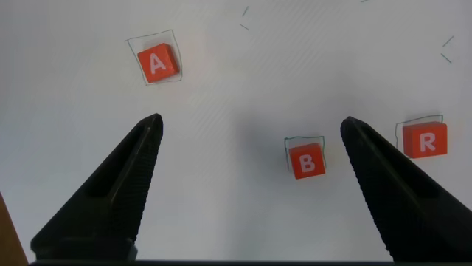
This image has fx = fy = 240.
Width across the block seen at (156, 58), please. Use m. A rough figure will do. roughly 0.03 m
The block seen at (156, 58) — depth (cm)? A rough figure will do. roughly 23 cm
